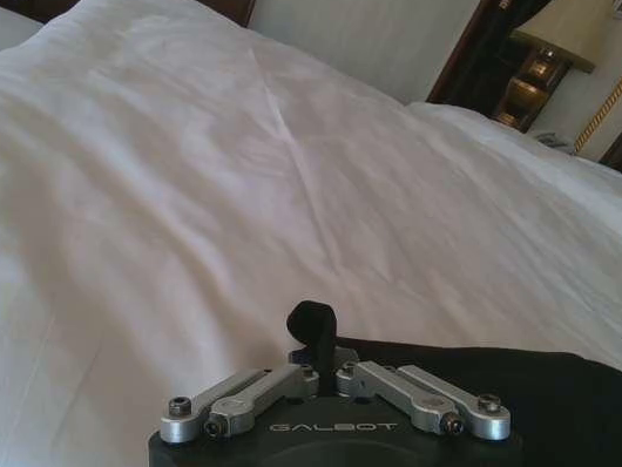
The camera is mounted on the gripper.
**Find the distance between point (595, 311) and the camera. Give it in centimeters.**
approximately 53.3cm

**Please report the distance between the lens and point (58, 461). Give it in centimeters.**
approximately 13.8cm

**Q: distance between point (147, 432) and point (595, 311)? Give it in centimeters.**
approximately 53.5cm

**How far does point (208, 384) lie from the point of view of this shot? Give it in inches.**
approximately 7.5in

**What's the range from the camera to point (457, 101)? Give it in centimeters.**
approximately 361.9cm

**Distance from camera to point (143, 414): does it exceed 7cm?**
yes

